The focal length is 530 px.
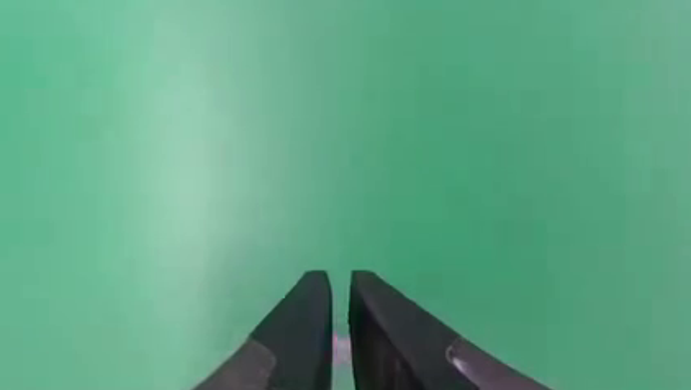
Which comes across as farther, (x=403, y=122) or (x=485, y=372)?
(x=403, y=122)

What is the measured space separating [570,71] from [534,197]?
0.119ft

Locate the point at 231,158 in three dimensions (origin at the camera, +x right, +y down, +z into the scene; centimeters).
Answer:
(-3.2, -1.0, 14.4)

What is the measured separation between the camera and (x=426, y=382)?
64 millimetres

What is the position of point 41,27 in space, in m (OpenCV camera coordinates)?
(-0.085, -0.047, 0.141)

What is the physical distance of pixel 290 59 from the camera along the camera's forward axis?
0.480ft

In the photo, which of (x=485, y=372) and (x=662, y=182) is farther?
(x=662, y=182)

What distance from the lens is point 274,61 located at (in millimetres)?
146

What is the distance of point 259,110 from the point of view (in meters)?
0.145

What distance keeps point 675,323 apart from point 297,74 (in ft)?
0.405

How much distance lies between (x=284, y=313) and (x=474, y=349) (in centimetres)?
2.9

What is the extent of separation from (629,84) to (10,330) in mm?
184

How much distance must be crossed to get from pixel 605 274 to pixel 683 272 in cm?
2.2

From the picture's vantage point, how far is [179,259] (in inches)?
5.55

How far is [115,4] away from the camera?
143mm

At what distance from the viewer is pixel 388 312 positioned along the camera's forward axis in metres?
0.085

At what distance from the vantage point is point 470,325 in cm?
14.8

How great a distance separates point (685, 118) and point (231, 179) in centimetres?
12.6

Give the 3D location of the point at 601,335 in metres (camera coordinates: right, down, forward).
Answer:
(0.069, 0.038, 0.151)

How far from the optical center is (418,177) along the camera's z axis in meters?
0.148

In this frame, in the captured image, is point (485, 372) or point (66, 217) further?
point (66, 217)
